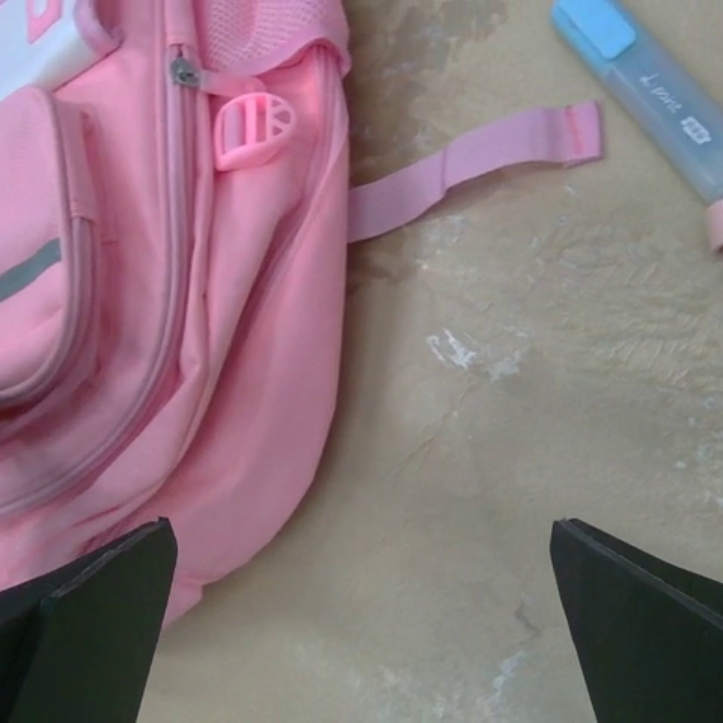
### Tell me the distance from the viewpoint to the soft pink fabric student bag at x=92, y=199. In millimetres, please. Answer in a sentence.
The distance between the lens and the soft pink fabric student bag is 262 millimeters.

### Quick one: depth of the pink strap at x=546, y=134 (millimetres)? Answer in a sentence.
The distance between the lens and the pink strap at x=546, y=134 is 278 millimeters.

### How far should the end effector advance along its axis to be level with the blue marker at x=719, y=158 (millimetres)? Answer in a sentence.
The along-axis distance from the fingertips to the blue marker works out to 140 millimeters.

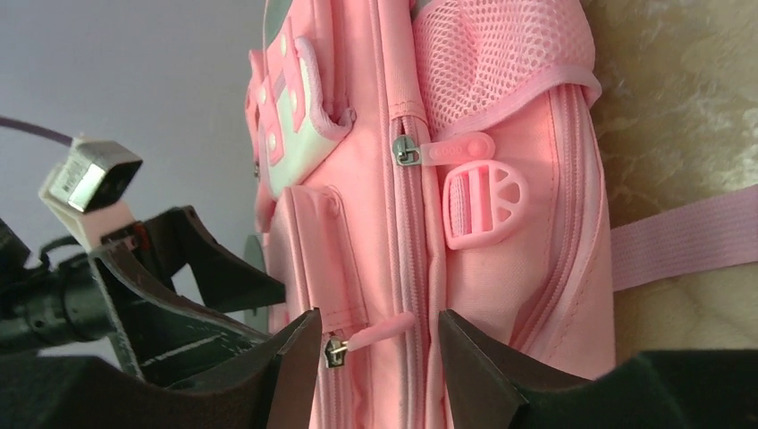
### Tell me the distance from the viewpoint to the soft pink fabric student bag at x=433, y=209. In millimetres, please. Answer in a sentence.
The distance between the lens and the soft pink fabric student bag is 164 millimeters.

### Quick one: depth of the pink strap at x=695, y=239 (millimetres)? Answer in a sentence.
The distance between the lens and the pink strap at x=695, y=239 is 154 millimeters.

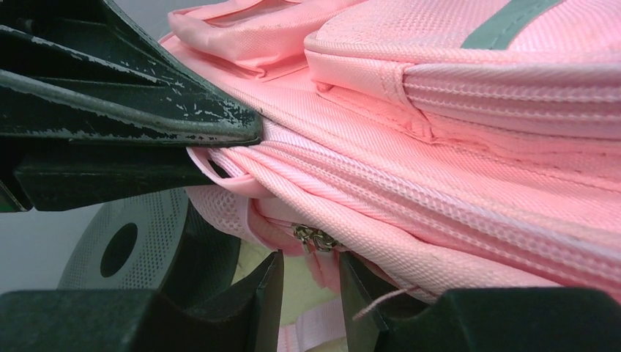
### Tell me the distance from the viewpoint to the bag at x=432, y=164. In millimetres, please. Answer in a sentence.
The distance between the lens and the bag is 78 millimeters.

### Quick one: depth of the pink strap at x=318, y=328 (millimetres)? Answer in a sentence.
The distance between the lens and the pink strap at x=318, y=328 is 221 millimeters.

